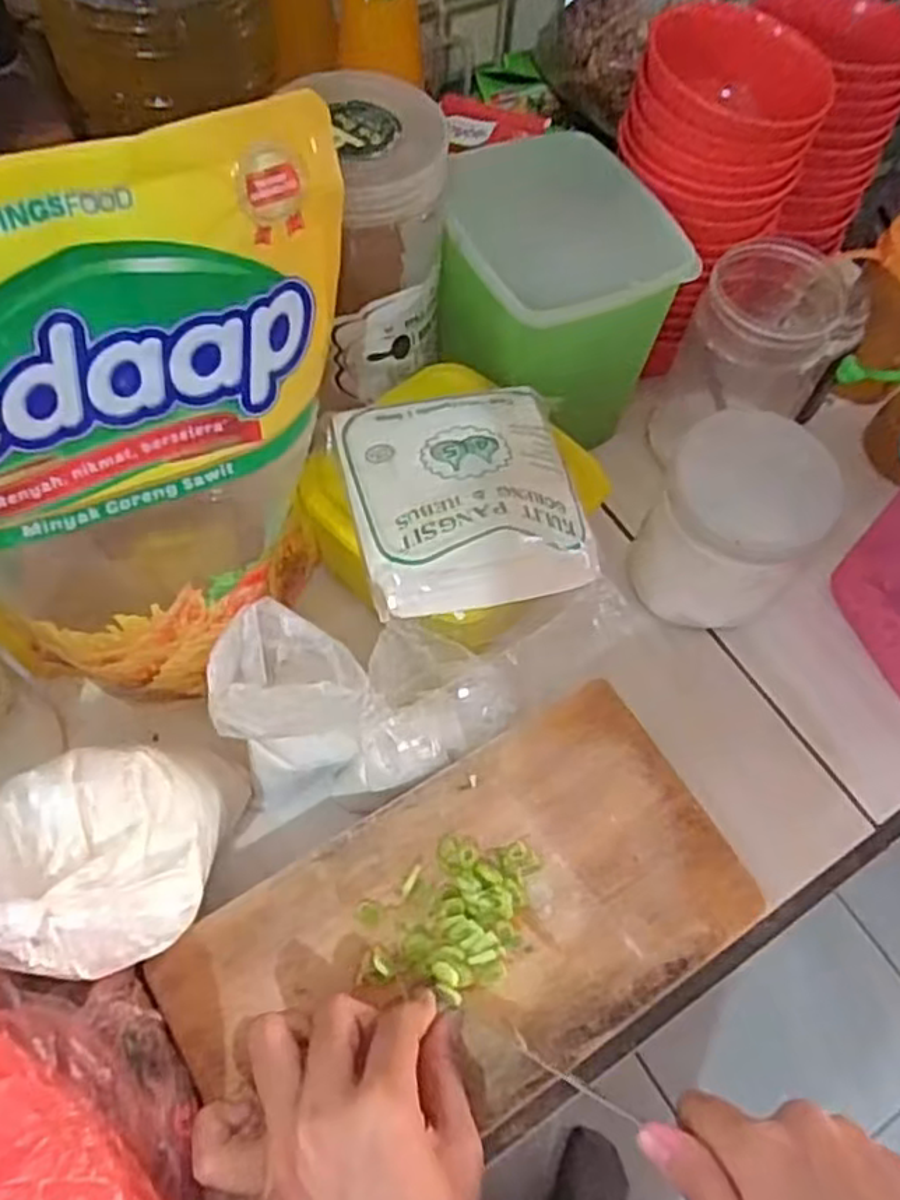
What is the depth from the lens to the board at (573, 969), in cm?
37.7
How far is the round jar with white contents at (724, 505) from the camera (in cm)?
48.1
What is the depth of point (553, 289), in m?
0.463
